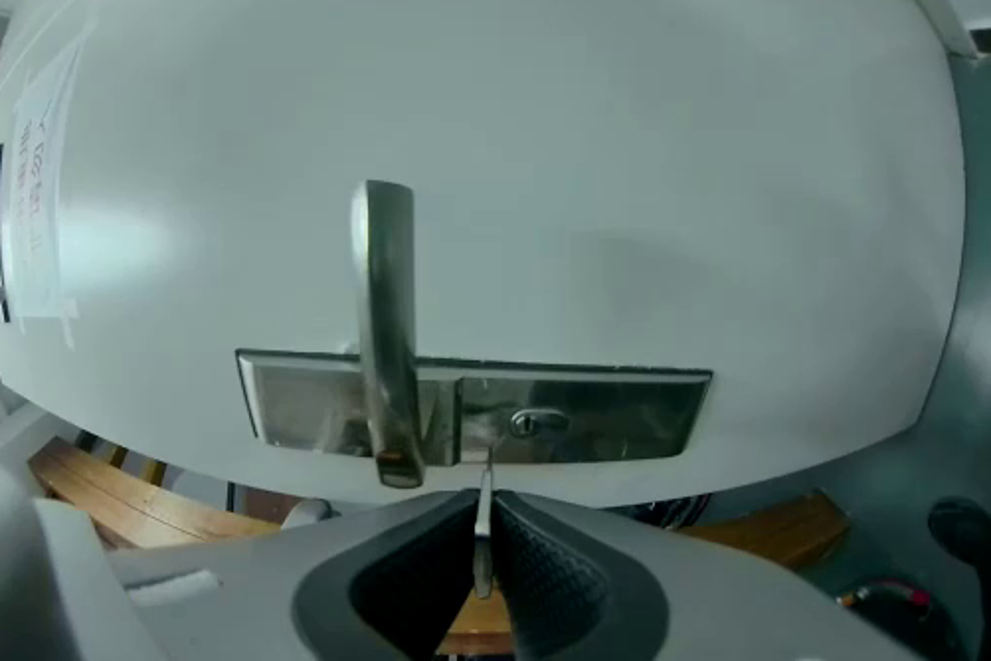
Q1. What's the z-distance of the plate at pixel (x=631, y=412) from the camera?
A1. 19.7 cm

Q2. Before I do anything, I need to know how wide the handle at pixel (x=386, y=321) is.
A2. 2.0 cm

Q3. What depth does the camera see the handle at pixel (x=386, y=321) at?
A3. 10.2 cm

